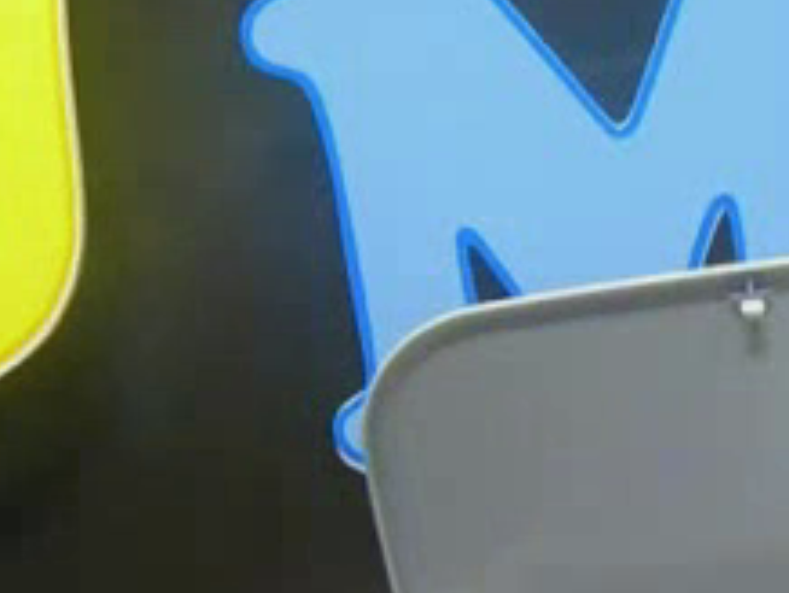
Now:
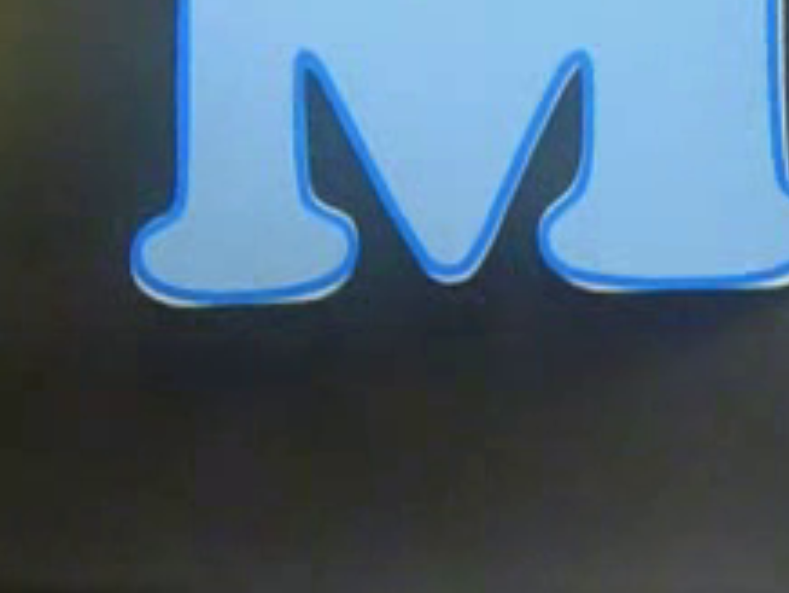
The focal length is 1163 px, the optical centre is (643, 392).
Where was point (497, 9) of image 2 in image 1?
[640, 164]
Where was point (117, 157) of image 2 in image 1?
[305, 347]
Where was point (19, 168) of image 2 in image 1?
[213, 364]
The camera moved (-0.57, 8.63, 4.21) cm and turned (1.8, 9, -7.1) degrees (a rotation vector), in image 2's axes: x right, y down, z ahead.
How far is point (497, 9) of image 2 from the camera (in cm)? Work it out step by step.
Same point in image 1: (640, 164)
Lens distortion: too large to triangulate
Depth by eye ~ 50.2 cm
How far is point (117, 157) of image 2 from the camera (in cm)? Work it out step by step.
Same point in image 1: (305, 347)
Lens distortion: too large to triangulate
Depth by eye ~ 49.2 cm
